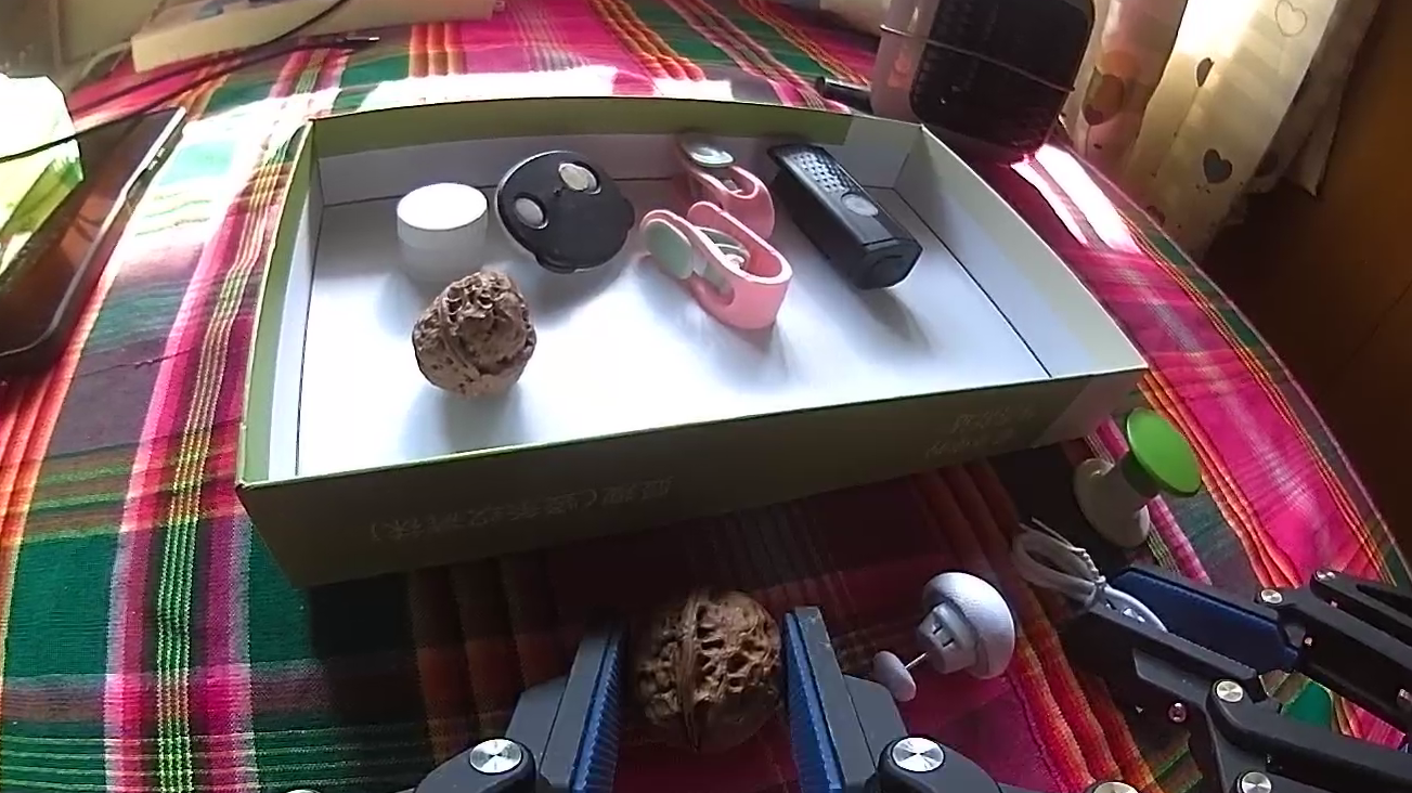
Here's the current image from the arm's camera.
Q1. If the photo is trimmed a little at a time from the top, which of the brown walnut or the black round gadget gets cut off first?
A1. The black round gadget

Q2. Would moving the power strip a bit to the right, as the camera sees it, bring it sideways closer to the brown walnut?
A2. Yes

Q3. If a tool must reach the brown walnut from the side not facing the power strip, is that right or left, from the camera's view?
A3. Right

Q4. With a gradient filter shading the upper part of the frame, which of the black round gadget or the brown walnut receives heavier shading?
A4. The black round gadget

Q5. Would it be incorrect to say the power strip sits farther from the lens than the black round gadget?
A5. No

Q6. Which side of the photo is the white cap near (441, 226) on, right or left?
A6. Left

